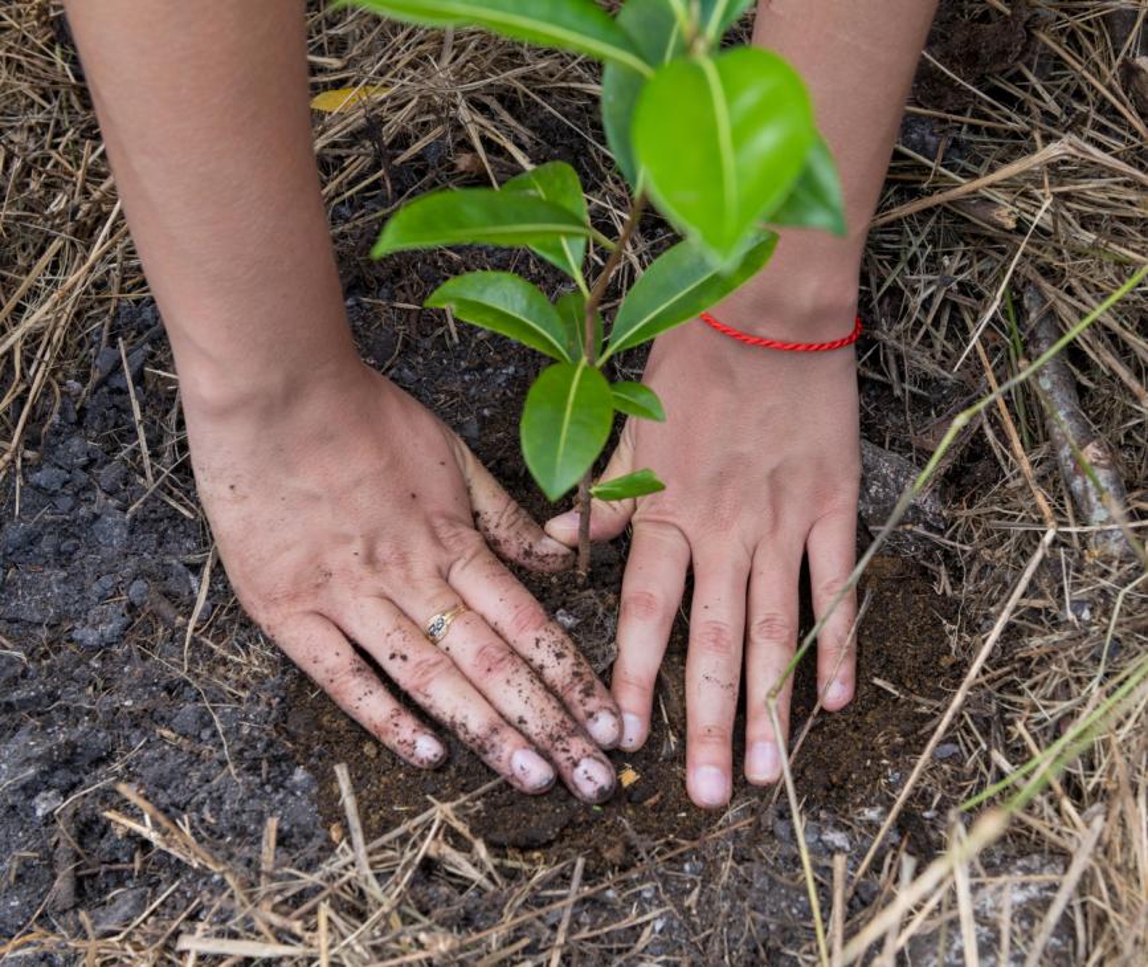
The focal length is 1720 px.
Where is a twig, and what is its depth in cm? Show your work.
Position in the image: (1078, 440)
Endpoints: (1028, 289), (1120, 557)
Span in the image = √((1120 - 1028)² + (557 - 289)²) = 283 px
Actual span ≈ 11.4 cm
Distance from the camera = focal length × actual span / span in the image = 1720 × 11.4 / 283 = 69.3 cm
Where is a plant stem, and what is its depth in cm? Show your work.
Position in the image: (593, 359)
Endpoints: (583, 579), (638, 195)
Span in the image = √((638 - 583)² + (579 - 195)²) = 388 px
Actual span ≈ 12.4 cm
Distance from the camera = focal length × actual span / span in the image = 1720 × 12.4 / 388 = 55.0 cm
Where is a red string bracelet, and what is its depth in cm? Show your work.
Position in the image: (780, 342)
Endpoints: (702, 321), (854, 342)
Span in the image = √((854 - 702)² + (342 - 321)²) = 153 px
Actual span ≈ 6.2 cm
Distance from the camera = focal length × actual span / span in the image = 1720 × 6.2 / 153 = 69.7 cm
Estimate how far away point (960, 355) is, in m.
0.74
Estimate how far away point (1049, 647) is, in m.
0.65
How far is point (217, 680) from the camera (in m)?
0.68
